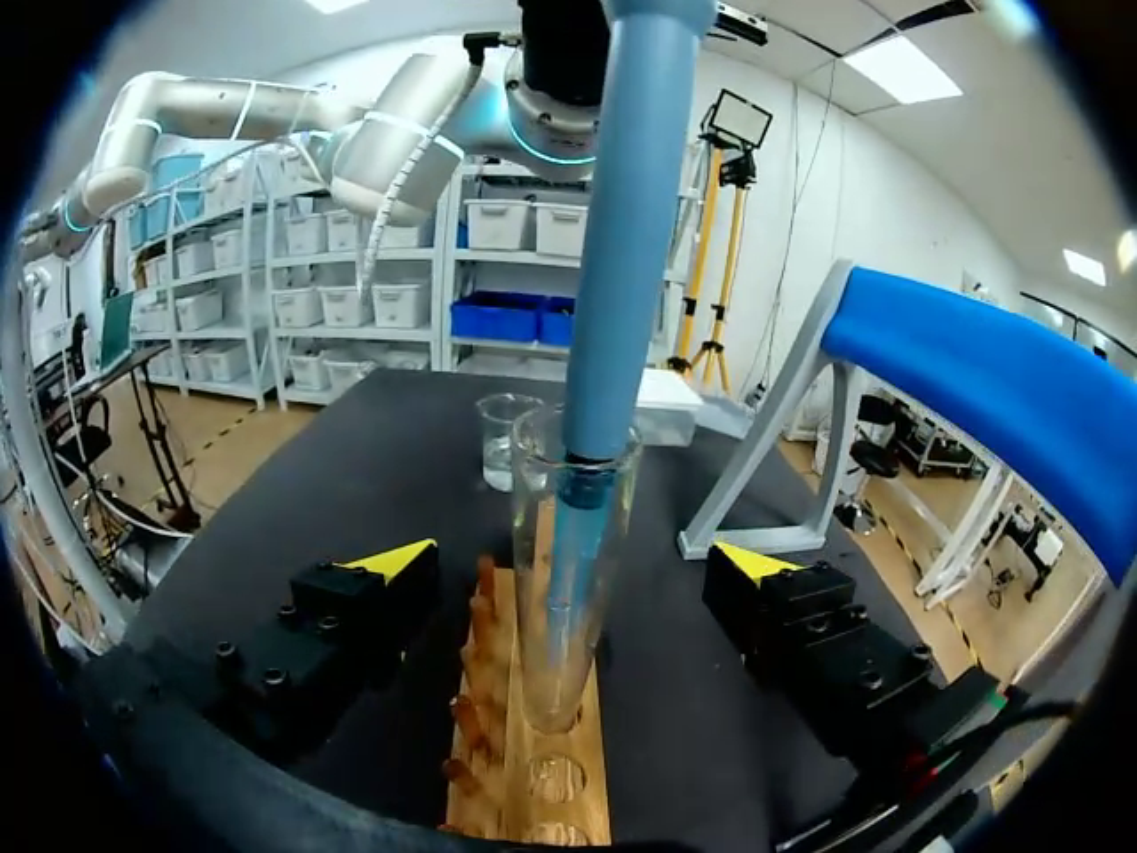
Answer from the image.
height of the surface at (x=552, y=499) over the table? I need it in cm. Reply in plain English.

Its height is 19.1 centimeters.

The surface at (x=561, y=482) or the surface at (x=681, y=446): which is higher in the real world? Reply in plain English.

It's the surface at (x=561, y=482).

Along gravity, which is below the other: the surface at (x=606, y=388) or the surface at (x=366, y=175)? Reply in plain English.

It's the surface at (x=606, y=388).

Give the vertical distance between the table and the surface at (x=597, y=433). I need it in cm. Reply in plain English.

It's 20.2 centimeters up.

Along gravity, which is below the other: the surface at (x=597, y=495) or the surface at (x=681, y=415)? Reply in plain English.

It's the surface at (x=681, y=415).

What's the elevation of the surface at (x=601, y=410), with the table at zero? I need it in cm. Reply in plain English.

Its height is 20.6 centimeters.

